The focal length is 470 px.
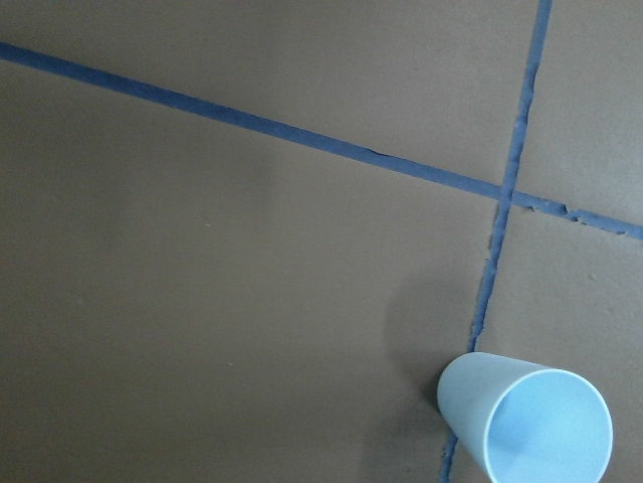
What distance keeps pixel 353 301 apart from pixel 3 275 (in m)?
0.222

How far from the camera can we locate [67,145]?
0.960 ft

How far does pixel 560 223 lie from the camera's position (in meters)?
0.343

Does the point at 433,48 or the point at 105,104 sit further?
the point at 433,48

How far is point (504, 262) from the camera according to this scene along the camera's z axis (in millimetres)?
337

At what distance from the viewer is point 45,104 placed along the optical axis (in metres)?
0.290

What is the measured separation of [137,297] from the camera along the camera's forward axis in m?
0.300

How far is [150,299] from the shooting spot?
301mm

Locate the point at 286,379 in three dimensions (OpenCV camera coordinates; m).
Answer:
(-0.024, 0.091, 0.315)

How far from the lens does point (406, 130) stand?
1.066 feet

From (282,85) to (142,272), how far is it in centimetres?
15.3

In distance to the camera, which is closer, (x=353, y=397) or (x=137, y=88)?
(x=137, y=88)

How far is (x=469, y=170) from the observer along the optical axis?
1.090 ft

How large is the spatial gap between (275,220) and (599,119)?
252mm

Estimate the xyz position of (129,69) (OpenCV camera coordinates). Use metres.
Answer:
(-0.123, -0.111, 0.297)

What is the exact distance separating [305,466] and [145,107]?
26.0 cm

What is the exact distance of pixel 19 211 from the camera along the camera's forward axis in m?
0.289

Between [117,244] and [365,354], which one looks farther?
[365,354]

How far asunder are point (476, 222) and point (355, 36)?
0.154 meters

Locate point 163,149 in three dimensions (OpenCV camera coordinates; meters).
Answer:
(-0.102, -0.061, 0.301)
